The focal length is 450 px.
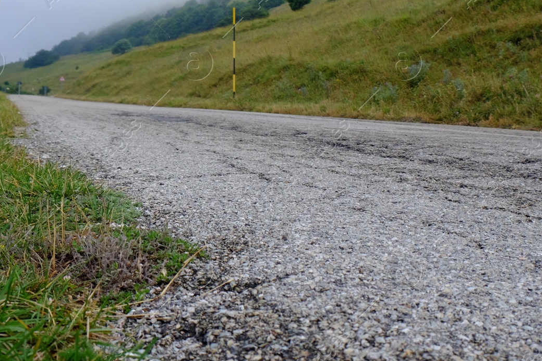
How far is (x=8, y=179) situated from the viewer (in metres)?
3.00

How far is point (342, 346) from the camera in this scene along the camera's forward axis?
139 centimetres

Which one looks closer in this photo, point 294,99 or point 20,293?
point 20,293

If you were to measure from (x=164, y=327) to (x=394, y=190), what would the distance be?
198 centimetres

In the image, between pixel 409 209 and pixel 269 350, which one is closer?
pixel 269 350

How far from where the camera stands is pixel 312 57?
18192 millimetres

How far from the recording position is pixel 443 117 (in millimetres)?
9572

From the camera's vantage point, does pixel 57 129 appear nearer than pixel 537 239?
No

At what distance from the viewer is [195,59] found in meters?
27.8

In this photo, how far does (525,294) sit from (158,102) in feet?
62.3

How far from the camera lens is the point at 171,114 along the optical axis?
9.94 m

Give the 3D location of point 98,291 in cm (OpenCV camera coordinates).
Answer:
(-64, 42, 175)

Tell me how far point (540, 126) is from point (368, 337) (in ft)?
26.1

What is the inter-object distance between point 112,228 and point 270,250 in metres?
0.81

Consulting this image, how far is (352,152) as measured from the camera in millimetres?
4561

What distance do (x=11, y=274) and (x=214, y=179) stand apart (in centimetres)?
189

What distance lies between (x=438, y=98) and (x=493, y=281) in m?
9.99

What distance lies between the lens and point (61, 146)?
5.11m

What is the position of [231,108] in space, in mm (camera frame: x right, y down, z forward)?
(-1263, -2386, 14903)

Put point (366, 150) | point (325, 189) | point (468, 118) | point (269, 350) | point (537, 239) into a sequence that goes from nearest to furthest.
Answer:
point (269, 350)
point (537, 239)
point (325, 189)
point (366, 150)
point (468, 118)

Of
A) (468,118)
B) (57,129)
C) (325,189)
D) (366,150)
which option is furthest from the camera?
(468,118)

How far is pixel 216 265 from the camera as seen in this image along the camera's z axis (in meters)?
1.99

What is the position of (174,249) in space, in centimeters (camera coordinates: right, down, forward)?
(-44, 31, 211)
